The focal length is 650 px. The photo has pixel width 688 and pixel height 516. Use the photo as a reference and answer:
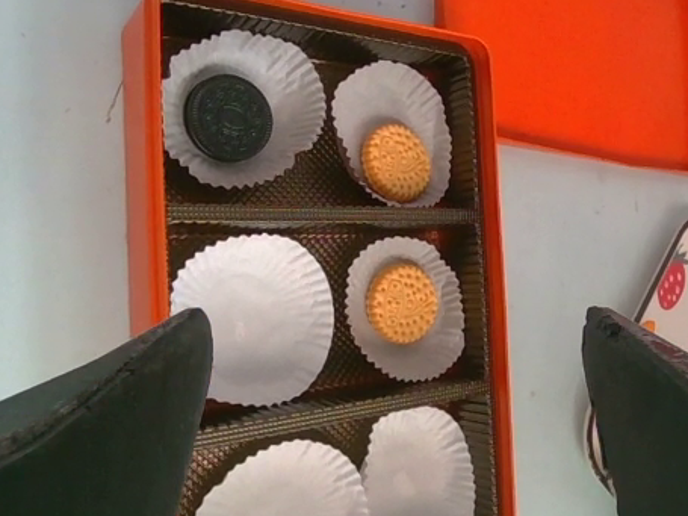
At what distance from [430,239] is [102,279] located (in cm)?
19.3

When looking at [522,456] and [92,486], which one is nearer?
[92,486]

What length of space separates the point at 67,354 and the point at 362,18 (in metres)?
0.225

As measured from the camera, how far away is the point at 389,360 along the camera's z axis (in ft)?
1.246

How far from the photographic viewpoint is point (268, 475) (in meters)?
0.355

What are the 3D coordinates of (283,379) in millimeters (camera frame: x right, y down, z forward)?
(-31, 65, 354)

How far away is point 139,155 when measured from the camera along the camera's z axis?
0.302 m

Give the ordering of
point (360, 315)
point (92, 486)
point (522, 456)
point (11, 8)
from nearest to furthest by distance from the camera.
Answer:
point (92, 486), point (11, 8), point (360, 315), point (522, 456)

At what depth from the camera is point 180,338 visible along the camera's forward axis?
0.132 metres

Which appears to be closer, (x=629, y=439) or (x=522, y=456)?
(x=629, y=439)

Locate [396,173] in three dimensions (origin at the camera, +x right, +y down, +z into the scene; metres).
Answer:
(0.033, -0.051, 0.392)

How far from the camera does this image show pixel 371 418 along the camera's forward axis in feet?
1.250

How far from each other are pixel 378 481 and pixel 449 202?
0.177m

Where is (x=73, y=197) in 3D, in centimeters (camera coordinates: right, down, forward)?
(-12.9, -2.9, 32.3)

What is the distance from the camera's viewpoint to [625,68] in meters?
0.537

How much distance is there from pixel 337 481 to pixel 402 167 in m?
0.188

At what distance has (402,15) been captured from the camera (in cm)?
42.5

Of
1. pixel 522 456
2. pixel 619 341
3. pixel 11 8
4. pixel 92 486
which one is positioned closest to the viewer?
pixel 92 486

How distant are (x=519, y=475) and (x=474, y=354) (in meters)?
0.122

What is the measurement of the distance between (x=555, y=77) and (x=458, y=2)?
105 mm

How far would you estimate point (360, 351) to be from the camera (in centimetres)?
38.8

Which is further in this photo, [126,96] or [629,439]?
[126,96]

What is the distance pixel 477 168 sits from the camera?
39.1 centimetres
